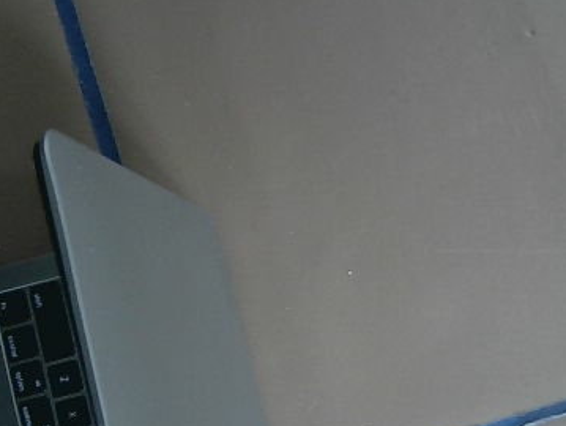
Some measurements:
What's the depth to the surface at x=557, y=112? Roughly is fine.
Estimated at 40 cm.

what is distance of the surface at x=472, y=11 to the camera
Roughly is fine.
I'd say 41 cm.

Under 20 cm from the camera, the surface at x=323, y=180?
no

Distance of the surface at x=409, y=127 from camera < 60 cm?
yes

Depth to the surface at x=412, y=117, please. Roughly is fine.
Somewhere near 40 cm.

